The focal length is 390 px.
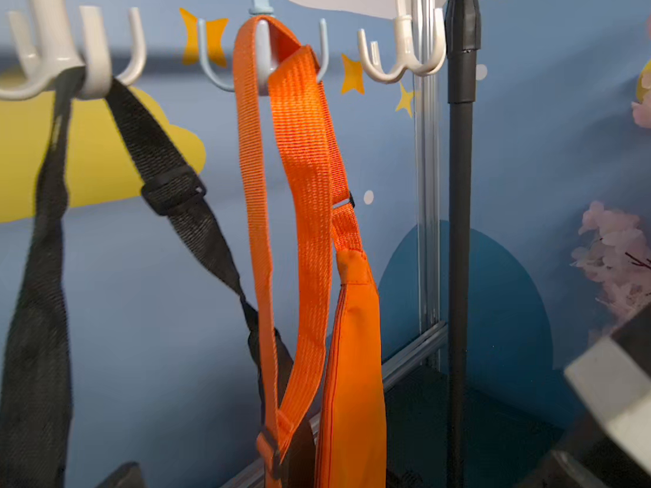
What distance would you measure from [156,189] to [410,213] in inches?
25.66

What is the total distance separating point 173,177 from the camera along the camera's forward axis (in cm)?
20.1

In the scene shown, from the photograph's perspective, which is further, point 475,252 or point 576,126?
point 475,252

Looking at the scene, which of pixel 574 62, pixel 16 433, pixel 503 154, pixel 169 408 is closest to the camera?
pixel 16 433

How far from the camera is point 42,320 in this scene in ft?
0.577

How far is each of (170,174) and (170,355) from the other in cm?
37.2

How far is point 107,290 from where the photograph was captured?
1.465 feet

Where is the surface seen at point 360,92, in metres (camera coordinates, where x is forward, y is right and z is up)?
(0.645, 0.059, 0.234)

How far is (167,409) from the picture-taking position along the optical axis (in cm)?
52.3

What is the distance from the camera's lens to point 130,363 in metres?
0.479

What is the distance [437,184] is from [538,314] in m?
0.300

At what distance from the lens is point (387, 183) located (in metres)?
0.733

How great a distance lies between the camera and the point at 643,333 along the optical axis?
14.3 cm

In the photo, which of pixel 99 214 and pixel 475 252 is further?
pixel 475 252

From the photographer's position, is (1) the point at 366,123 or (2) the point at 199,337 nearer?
(2) the point at 199,337

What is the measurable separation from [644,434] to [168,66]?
484 mm

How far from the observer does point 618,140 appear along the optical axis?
580 mm

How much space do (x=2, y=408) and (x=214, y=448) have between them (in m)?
0.456

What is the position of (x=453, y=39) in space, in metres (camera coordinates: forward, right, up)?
(0.360, 0.120, 0.178)

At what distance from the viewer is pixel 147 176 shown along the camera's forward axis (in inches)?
7.80

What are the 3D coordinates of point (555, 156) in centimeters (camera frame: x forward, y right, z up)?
(64.7, 38.8, 13.7)

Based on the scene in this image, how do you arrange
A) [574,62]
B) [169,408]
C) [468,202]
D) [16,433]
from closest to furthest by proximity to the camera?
[16,433] < [468,202] < [169,408] < [574,62]

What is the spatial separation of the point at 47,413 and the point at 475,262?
0.750 m
